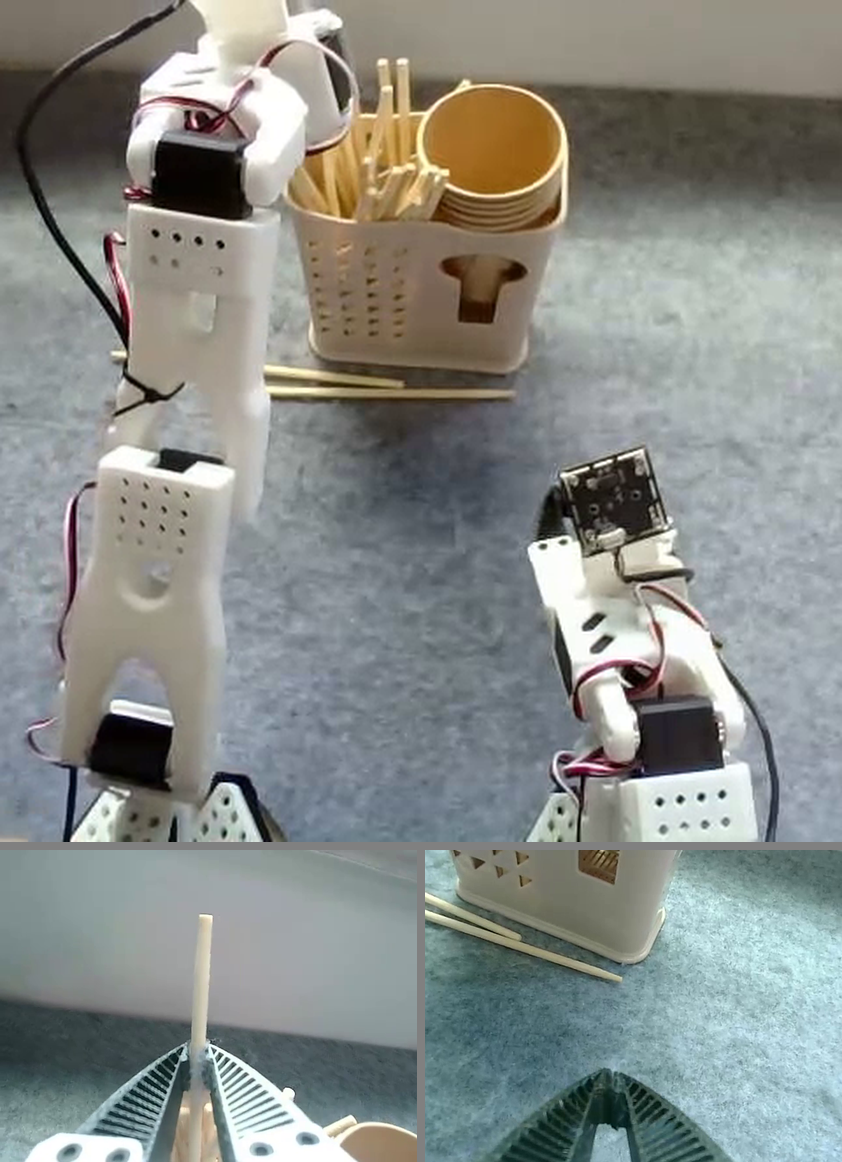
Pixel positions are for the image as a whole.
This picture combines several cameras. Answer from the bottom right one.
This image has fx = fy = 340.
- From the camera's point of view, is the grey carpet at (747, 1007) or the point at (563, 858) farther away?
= grey carpet at (747, 1007)
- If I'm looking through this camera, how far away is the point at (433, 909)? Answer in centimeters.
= 23
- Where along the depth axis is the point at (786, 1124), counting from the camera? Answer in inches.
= 8
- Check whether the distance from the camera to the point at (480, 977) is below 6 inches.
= No
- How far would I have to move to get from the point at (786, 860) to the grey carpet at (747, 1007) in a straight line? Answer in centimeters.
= 20
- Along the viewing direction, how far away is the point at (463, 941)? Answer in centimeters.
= 22
